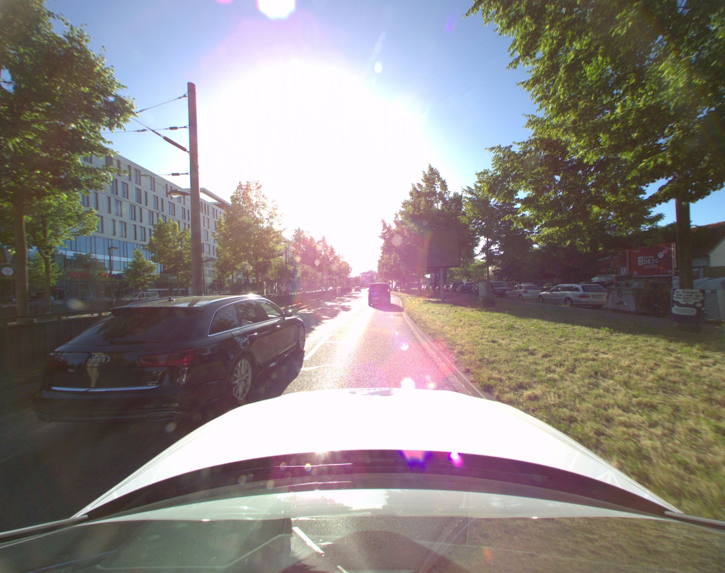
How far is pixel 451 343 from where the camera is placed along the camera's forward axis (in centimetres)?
642

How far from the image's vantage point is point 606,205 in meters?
7.14

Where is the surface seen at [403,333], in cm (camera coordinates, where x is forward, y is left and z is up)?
(904, -118, -162)

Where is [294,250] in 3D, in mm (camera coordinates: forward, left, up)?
(24667, 6657, 3083)

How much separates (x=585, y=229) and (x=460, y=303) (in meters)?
10.4

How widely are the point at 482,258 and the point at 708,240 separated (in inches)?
847

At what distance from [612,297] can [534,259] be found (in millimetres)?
23096

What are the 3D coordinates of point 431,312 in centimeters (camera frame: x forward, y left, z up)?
(1292, -303, -131)

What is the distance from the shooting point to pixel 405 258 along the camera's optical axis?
35.9m

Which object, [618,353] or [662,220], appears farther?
[662,220]

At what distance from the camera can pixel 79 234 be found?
1488 centimetres

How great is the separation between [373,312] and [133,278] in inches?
1324

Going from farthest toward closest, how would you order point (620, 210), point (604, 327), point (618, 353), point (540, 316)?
1. point (540, 316)
2. point (604, 327)
3. point (620, 210)
4. point (618, 353)

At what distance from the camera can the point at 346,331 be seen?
961 cm

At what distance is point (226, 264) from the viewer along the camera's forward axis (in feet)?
106

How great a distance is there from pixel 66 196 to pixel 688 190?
1117cm

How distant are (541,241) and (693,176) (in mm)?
3707

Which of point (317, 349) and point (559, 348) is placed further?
point (317, 349)

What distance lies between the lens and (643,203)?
15.5 feet

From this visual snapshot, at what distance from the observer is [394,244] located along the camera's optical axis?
33428 mm

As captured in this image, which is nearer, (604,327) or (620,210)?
(620,210)

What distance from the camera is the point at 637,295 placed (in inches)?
438

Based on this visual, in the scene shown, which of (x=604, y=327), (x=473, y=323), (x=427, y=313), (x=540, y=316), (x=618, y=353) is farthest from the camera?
(x=427, y=313)
